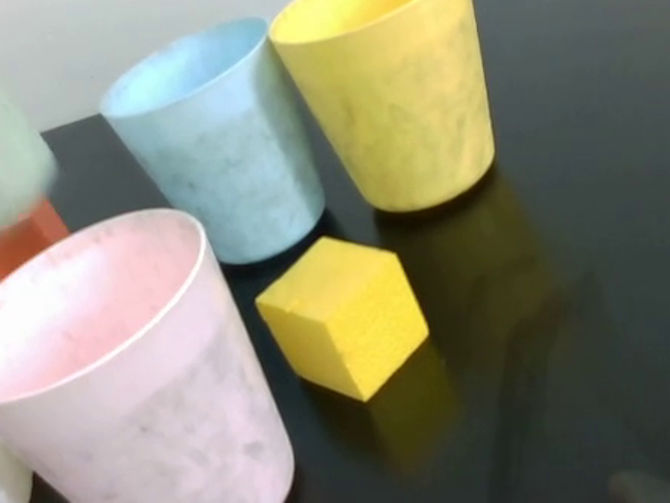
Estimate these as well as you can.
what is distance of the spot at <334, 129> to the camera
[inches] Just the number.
14.4
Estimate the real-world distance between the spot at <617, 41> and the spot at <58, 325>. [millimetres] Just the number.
297
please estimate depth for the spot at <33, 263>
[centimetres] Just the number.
27.3
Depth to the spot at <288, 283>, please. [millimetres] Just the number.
306
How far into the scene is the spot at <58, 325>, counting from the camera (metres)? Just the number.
0.273
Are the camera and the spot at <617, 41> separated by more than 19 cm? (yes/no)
Yes.
